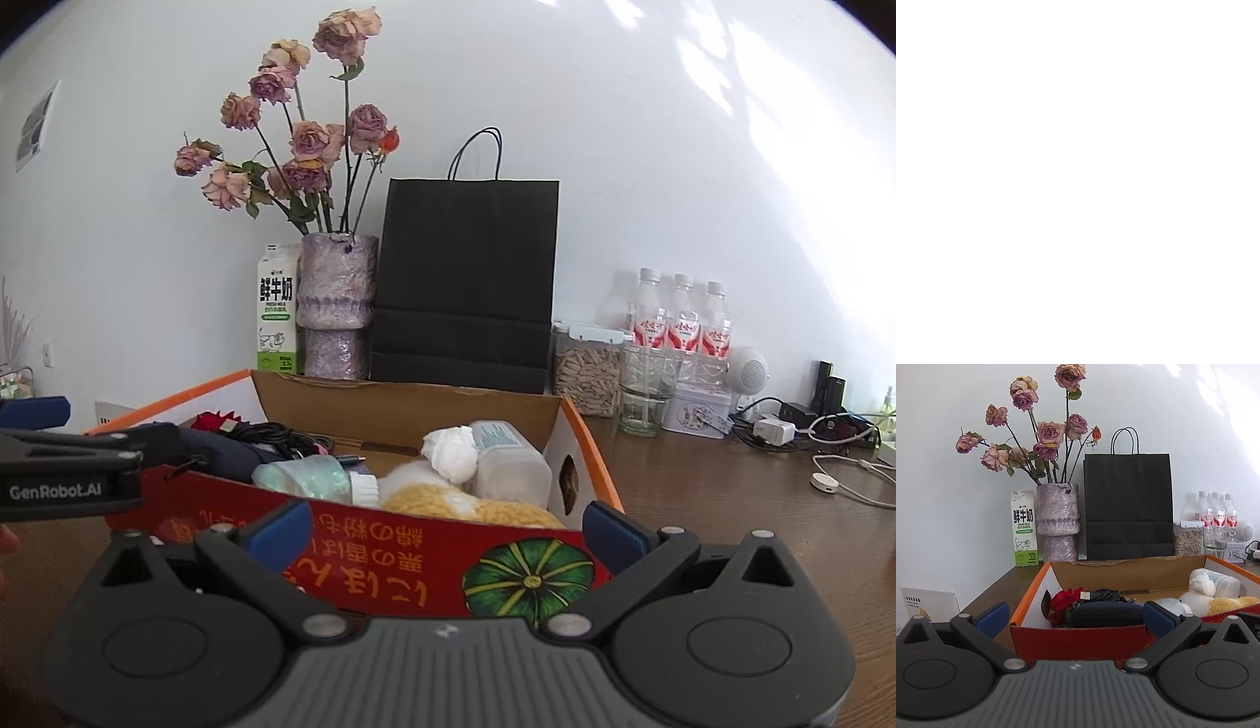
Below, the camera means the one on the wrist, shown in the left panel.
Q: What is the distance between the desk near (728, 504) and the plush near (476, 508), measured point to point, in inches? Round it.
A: Somewhere around 11 in.
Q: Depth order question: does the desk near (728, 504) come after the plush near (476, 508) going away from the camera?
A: Yes
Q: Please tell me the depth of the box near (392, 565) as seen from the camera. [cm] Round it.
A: 18 cm, roughly.
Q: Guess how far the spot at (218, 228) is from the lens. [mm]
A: 719 mm, roughly.
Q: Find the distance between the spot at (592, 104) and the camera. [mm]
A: Close to 534 mm.
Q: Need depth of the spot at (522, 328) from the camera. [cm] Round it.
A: 55 cm, roughly.
